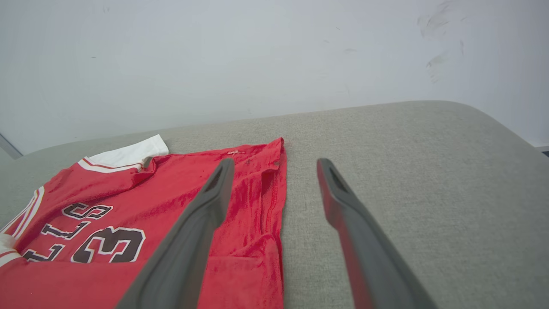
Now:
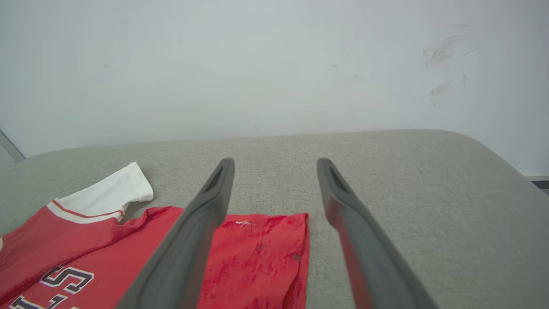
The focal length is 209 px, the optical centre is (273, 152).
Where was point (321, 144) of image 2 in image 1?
[312, 121]
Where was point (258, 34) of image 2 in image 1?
[244, 12]
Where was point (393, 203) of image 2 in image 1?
[386, 173]
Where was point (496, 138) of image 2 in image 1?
[497, 109]
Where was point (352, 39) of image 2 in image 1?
[342, 11]
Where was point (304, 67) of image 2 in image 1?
[294, 44]
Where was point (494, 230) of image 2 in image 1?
[493, 193]
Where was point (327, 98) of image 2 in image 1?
[320, 76]
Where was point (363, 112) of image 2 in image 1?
[358, 89]
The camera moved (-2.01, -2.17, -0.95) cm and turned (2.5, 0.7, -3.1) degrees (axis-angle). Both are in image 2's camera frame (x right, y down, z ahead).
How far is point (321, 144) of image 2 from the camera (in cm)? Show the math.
In image 1: (312, 121)
Lens distortion: small
Without the rotation = (312, 121) rotated by (-2.5, -0.7, 3.1) degrees = (311, 132)
Parallax in y = 132 - 144 = -12 px
Pixels from centre = 132 - 152 = -20 px
Depth = (focal length * move down - pixels from centre * move ahead) / parallax = (209 * (-2.17) - (-20) * (-0.95)) / (-12) = (-453.53 - 19) / (-12) = -472.53 / (-12) = 39.4 cm
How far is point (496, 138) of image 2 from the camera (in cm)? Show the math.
In image 1: (497, 109)
Lens distortion: too large to triangulate
Depth by eye ≈ 57.2 cm
